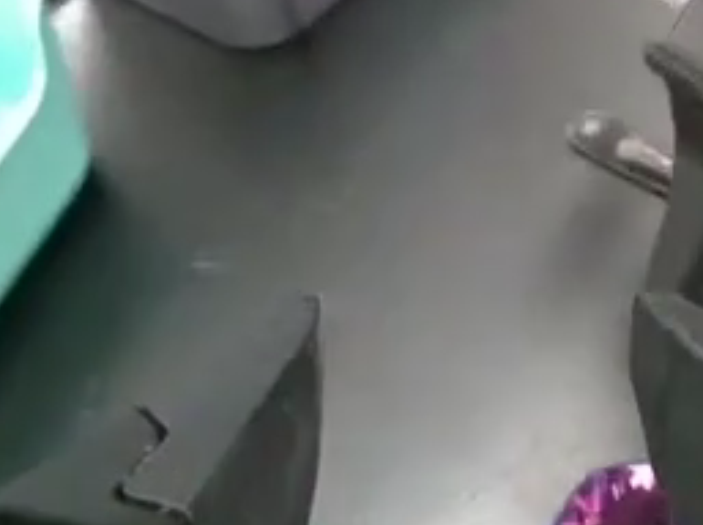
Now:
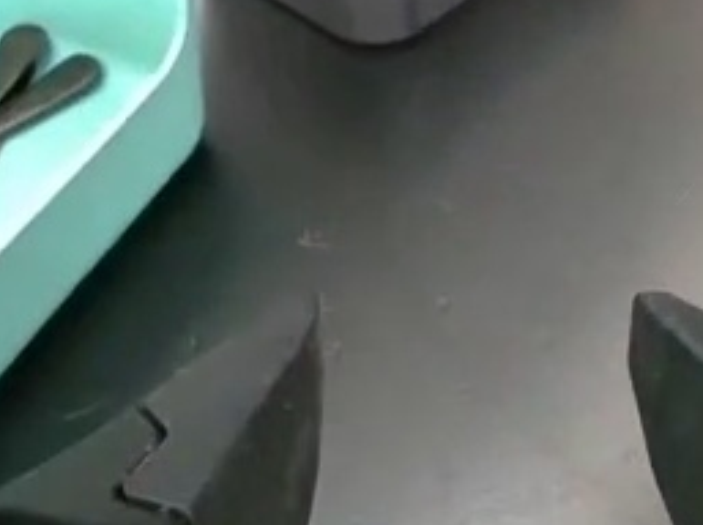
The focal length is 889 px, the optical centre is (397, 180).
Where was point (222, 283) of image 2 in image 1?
[123, 315]
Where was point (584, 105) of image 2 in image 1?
[474, 85]
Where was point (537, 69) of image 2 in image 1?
[426, 53]
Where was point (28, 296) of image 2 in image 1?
out of view
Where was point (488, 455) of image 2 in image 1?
[397, 459]
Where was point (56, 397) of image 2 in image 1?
out of view
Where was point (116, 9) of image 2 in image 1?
out of view
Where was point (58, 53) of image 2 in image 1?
out of view
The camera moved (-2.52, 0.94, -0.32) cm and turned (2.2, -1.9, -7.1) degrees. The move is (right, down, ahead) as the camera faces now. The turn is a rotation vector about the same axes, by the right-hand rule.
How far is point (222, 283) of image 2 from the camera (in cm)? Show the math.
Same point in image 1: (123, 315)
Lens distortion: small
Corrected for the turn = (123, 315) rotated by (-2.2, 1.9, 7.1) degrees = (137, 315)
Shift in x = 137 − 222 = -85 px
Pixels from centre = 137 − 397 = -260 px
Depth = (focal length × move right − pixels from centre × move ahead) ÷ shift = (889 × (-2.52) − (-260) × (-0.32)) ÷ (-85) = (-2240.28 − 83.2) ÷ (-85) = -2323.48 ÷ (-85) = 27.3 cm
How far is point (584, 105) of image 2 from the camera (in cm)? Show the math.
Same point in image 1: (474, 85)
Lens distortion: small
Corrected for the turn = (474, 85) rotated by (-2.2, 1.9, 7.1) degrees = (513, 131)
Shift in x = 513 − 584 = -71 px
Pixels from centre = 513 − 397 = 116 px
Depth = (focal length × move right − pixels from centre × move ahead) ÷ shift = (889 × (-2.52) − 116 × (-0.32)) ÷ (-71) = (-2240.28 − (-37.12)) ÷ (-71) = -2203.16 ÷ (-71) = 31.0 cm
